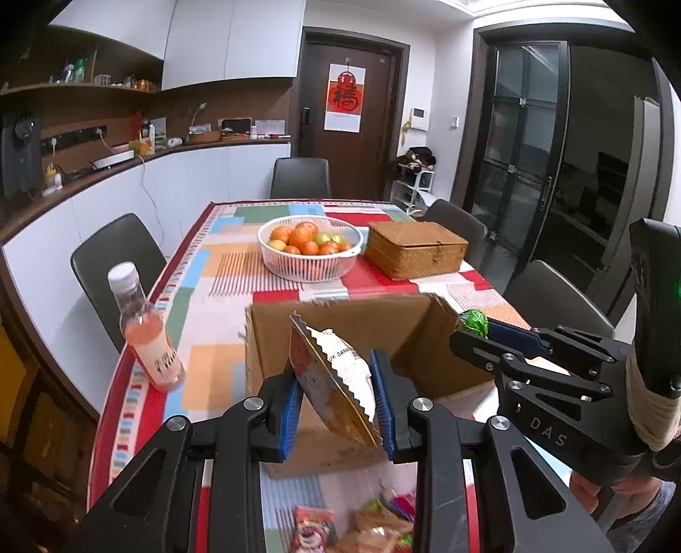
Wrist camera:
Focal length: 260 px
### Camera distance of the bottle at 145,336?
10.1 in

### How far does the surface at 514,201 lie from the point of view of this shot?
54.1 in

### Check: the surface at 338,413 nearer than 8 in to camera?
Yes

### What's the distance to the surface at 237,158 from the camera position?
64.4 in

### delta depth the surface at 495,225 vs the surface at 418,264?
37.8 in

